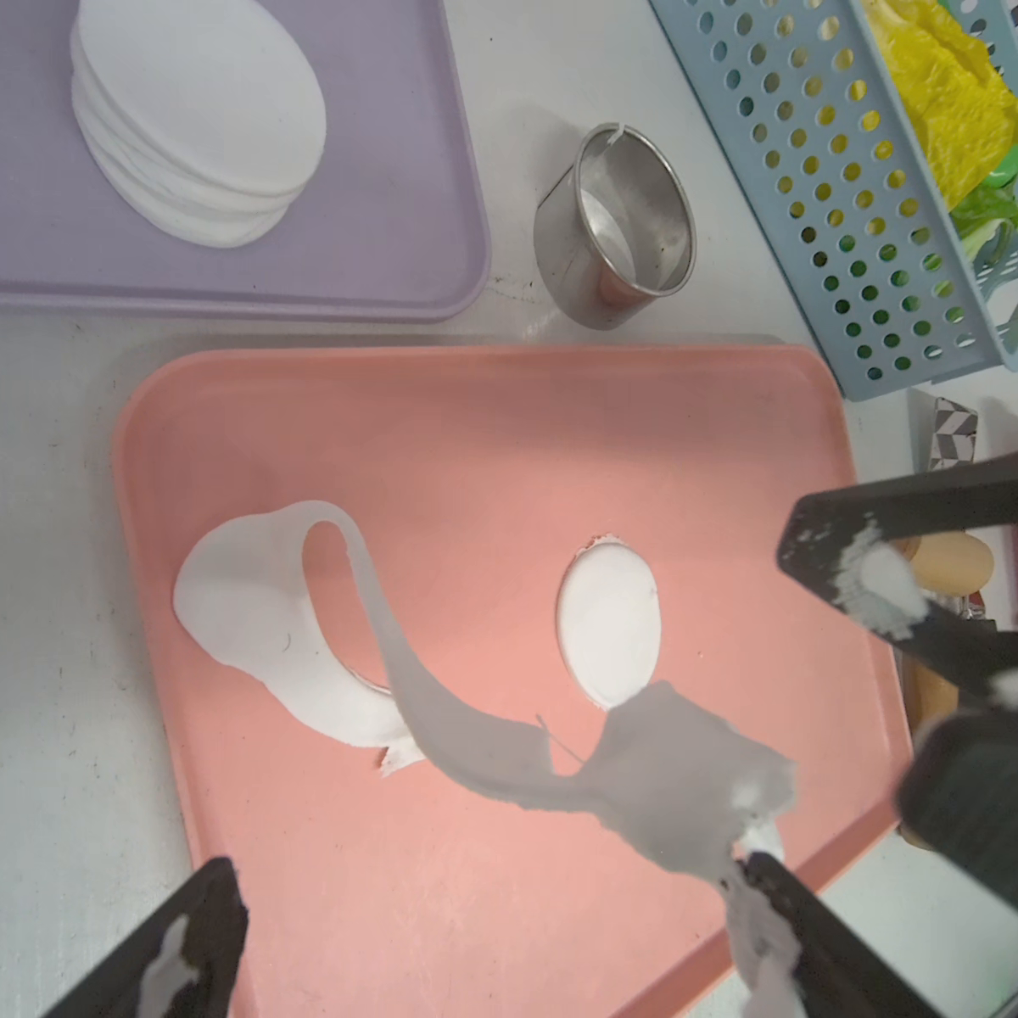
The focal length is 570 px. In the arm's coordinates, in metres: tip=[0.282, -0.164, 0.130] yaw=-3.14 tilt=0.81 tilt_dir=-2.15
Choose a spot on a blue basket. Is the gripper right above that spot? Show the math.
Blue basket: pixel (870, 263)
Where the gripper would land: (281, 748)
Gap right in the picture ≈ 0.309 m
Gap up in the picture ≈ 0.235 m
Picture right, in the arm's axes = (cos(yaw), sin(yaw)) = (cos(-3.14), sin(-3.14)) = (-1.000, -0.002)
Picture up, in the arm's axes = (-sin(yaw), cos(yaw)) = (0.002, -1.000)
Move = gap right × picture right + gap up × picture up = 0.309 × (-1.000, -0.002) + 0.235 × (0.002, -1.000) = (-0.309, -0.236) m
Goal = tip + move = (0.282, -0.164) + (-0.309, -0.236) = (-0.027, -0.400) m
Distance to move = √((-0.309)² + (-0.236)²) = 0.389 m
Lined up (within 0.02 m)? 0.389 ≥ 0.02, so no
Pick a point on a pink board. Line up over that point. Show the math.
Pink board: pixel (481, 441)
Where the gripper would land: (281, 748)
Gap right in the picture ≈ 0.079 m
Gap up in the picture ≈ 0.113 m
Picture right, in the arm's axes = (cos(yaw), sin(yaw)) = (cos(-3.14), sin(-3.14)) = (-1.000, -0.002)
Picture up, in the arm's axes = (-sin(yaw), cos(yaw)) = (0.002, -1.000)
Move = gap right × picture right + gap up × picture up = 0.079 × (-1.000, -0.002) + 0.113 × (0.002, -1.000) = (-0.079, -0.113) m
Goal = tip + move = (0.282, -0.164) + (-0.079, -0.113) = (0.203, -0.277) m
Distance to move = √((-0.079)² + (-0.113)²) = 0.138 m
Lined up before moving (within 0.02 m)? 0.138 ≥ 0.02, so no
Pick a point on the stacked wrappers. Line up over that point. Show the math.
Stacked wrappers: pixel (198, 115)
Where the gripper would land: (281, 748)
Gap right in the picture ≈ -0.043 m
Gap up in the picture ≈ 0.180 m
Picture right, in the arm's axes = (cos(yaw), sin(yaw)) = (cos(-3.14), sin(-3.14)) = (-1.000, -0.002)
Picture up, in the arm's axes = (-sin(yaw), cos(yaw)) = (0.002, -1.000)
Move = gap right × picture right + gap up × picture up = -0.043 × (-1.000, -0.002) + 0.180 × (0.002, -1.000) = (0.043, -0.180) m
Goal = tip + move = (0.282, -0.164) + (0.043, -0.180) = (0.325, -0.344) m
Distance to move = √(0.043² + (-0.180)²) = 0.185 m
Lined up before moving (within 0.02 m)? 0.185 ≥ 0.02, so no
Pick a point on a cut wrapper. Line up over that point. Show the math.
Cut wrapper: pixel (608, 623)
Where the gripper would land: (281, 748)
Gap right in the picture ≈ 0.146 m
Gap up in the picture ≈ 0.041 m
Picture right, in the arm's axes = (cos(yaw), sin(yaw)) = (cos(-3.14), sin(-3.14)) = (-1.000, -0.002)
Picture up, in the arm's axes = (-sin(yaw), cos(yaw)) = (0.002, -1.000)
Move = gap right × picture right + gap up × picture up = 0.146 × (-1.000, -0.002) + 0.041 × (0.002, -1.000) = (-0.146, -0.041) m
Goal = tip + move = (0.282, -0.164) + (-0.146, -0.041) = (0.136, -0.205) m
Distance to move = √((-0.146)² + (-0.041)²) = 0.152 m
Lined up before moving (within 0.02 m)? 0.152 ≥ 0.02, so no
